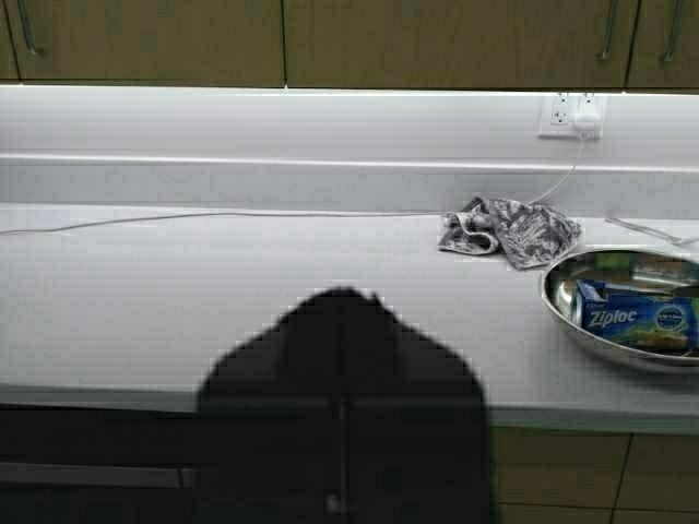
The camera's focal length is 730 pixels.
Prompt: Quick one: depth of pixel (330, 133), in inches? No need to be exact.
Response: About 48 in.

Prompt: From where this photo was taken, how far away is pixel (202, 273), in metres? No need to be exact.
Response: It's roughly 1.08 m from the lens.

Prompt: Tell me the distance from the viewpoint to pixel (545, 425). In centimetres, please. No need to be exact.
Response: About 82 cm.

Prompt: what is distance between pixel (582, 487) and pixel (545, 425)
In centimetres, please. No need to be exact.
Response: Looks like 12 cm.

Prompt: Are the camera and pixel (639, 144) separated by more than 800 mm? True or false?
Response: true

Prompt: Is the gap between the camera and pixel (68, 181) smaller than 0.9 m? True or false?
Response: false

